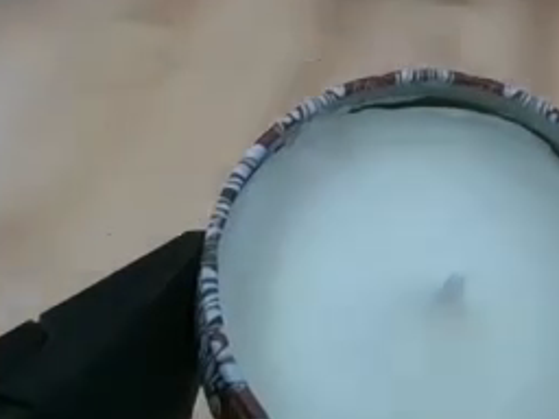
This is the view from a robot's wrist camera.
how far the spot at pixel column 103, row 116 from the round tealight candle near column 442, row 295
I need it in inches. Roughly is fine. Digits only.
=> 14
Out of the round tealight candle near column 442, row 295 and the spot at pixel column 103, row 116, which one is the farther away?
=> spot at pixel column 103, row 116
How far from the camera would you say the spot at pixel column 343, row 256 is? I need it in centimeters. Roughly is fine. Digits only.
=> 10
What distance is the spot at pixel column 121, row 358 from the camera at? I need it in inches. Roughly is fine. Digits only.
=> 3
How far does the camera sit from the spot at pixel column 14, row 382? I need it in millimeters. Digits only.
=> 66
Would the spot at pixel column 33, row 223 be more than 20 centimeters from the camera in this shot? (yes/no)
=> yes
